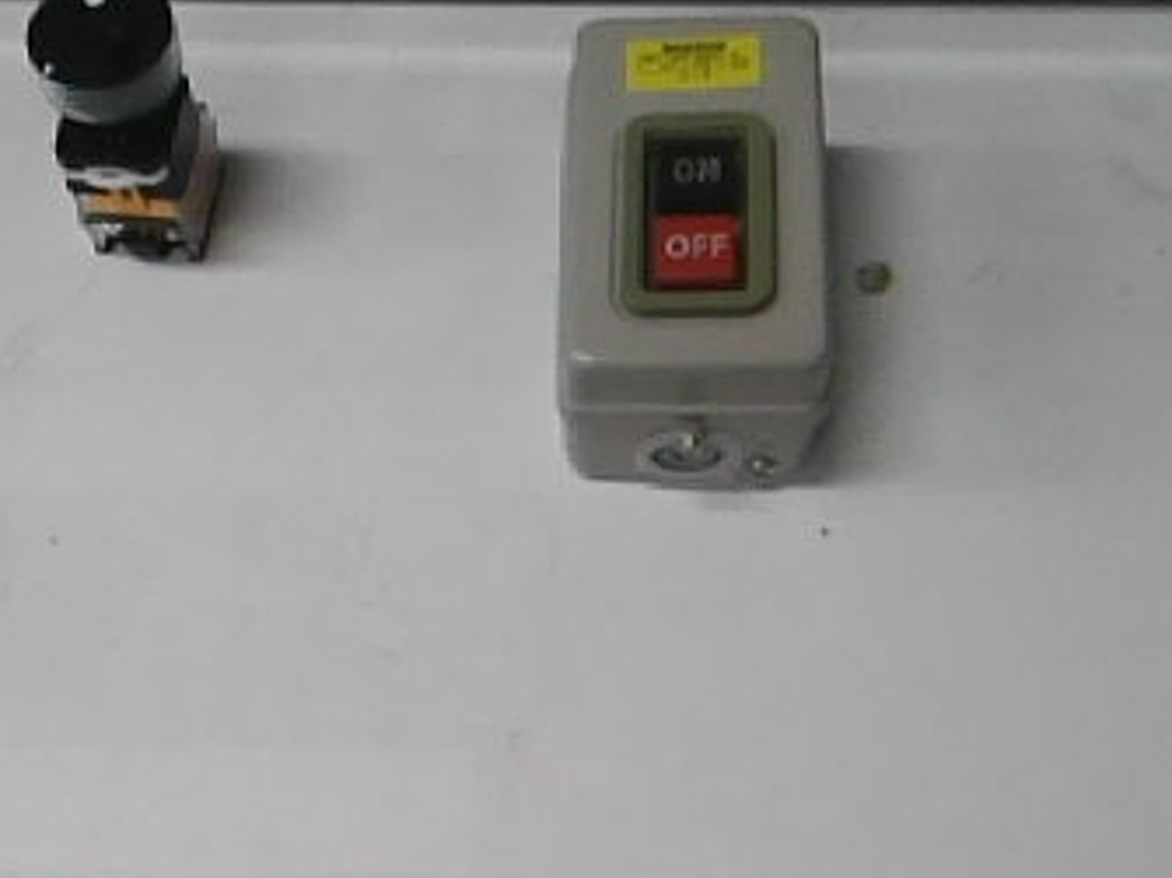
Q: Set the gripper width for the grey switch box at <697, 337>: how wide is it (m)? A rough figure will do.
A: 0.06 m or so.
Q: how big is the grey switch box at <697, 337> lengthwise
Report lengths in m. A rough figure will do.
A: Roughly 0.11 m at its longest.
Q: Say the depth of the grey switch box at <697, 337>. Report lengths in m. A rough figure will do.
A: I'd say 0.37 m.
